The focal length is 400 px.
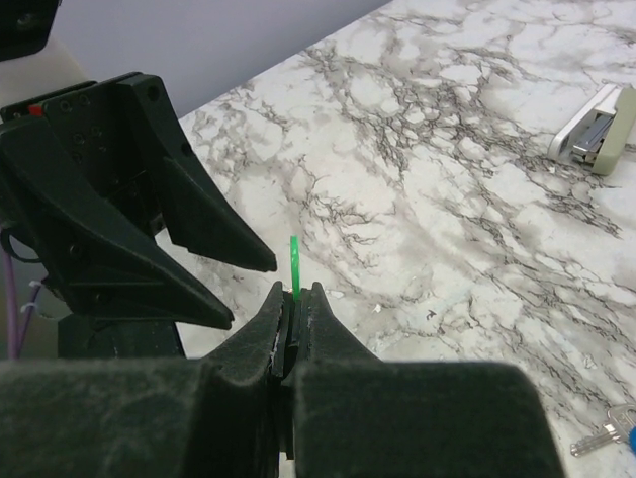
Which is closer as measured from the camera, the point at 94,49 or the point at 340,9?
the point at 94,49

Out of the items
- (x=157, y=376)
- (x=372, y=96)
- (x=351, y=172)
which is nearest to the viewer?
(x=157, y=376)

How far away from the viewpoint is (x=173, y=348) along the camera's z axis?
38.7 centimetres

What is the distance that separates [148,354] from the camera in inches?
15.36

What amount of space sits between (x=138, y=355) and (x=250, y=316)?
0.121 metres

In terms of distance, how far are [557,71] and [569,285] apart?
0.297 metres

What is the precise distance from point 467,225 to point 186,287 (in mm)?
285

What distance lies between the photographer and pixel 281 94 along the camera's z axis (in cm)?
60.9

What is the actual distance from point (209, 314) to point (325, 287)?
0.671ft

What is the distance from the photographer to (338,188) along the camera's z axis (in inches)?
17.86

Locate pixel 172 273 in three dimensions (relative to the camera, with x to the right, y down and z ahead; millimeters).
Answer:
(-65, 16, 178)

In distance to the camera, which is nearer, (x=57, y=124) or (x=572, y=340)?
(x=57, y=124)

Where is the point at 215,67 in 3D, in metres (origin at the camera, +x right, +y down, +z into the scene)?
(-0.176, -0.296, 0.681)

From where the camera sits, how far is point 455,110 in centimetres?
47.8

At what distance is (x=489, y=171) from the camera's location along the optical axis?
0.408 metres

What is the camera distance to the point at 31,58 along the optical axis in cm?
17.6

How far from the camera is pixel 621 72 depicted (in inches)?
17.35

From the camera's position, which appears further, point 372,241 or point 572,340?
point 372,241

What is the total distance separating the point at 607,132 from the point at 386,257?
241mm

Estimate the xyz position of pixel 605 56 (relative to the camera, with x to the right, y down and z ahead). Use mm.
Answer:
(341, -217, 464)

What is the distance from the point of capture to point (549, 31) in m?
0.521

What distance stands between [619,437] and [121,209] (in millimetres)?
333

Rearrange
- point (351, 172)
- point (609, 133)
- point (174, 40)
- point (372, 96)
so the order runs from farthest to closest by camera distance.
point (174, 40), point (372, 96), point (351, 172), point (609, 133)
